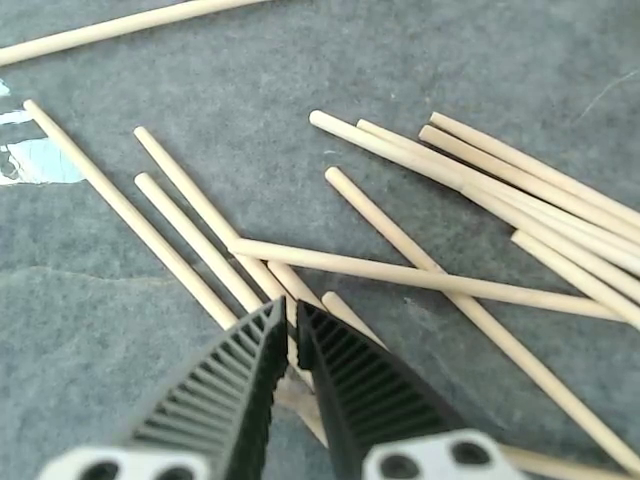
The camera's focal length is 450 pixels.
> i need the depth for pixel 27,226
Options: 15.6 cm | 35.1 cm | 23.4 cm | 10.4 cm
15.6 cm
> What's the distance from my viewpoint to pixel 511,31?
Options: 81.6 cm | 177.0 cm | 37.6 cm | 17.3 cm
17.3 cm
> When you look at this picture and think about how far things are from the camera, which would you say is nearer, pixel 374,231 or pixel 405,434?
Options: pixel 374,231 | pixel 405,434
pixel 405,434
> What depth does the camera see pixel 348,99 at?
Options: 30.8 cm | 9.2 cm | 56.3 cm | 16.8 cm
16.8 cm
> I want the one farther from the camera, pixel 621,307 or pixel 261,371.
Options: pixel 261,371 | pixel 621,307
pixel 621,307
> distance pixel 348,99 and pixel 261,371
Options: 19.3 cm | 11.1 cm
11.1 cm
